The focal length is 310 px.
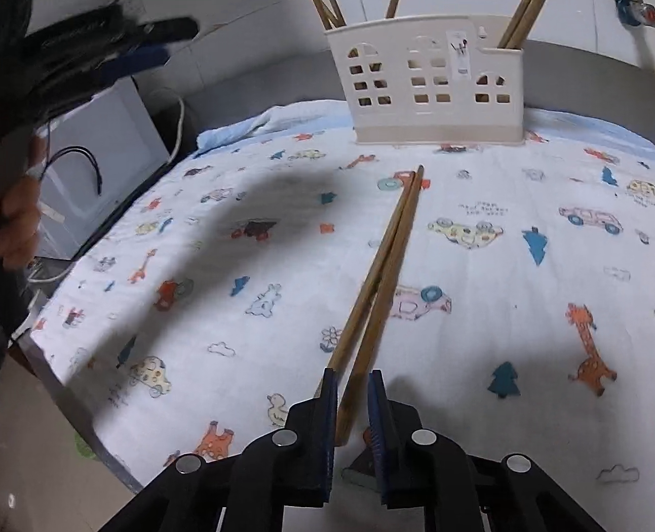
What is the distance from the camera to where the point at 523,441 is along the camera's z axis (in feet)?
0.314

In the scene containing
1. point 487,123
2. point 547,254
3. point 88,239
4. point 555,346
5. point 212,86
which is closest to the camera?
point 555,346

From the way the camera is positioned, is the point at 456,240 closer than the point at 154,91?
Yes

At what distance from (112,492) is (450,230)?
0.934 feet

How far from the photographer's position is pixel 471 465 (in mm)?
61

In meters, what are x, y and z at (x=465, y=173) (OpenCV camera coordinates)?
(0.118, -0.083, 0.245)

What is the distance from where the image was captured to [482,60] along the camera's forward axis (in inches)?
8.65

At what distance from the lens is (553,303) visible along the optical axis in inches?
5.37

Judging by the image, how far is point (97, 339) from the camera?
22.8cm

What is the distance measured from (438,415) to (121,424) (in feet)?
0.643

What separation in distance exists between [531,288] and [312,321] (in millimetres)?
127

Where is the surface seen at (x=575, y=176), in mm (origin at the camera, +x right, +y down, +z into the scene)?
(221, -90, 210)

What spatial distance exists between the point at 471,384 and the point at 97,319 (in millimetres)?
326

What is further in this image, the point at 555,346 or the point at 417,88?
the point at 417,88

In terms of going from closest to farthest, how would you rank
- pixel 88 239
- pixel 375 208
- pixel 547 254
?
1. pixel 547 254
2. pixel 375 208
3. pixel 88 239

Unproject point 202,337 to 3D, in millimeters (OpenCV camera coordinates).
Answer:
(-83, 46, 191)

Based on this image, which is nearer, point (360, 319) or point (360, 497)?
point (360, 497)

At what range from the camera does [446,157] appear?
27.4cm

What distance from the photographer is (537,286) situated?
14.7cm

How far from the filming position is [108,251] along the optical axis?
1.177 feet

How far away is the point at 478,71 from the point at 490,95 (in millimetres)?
28

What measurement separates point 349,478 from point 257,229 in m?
0.209

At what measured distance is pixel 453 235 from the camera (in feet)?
0.635
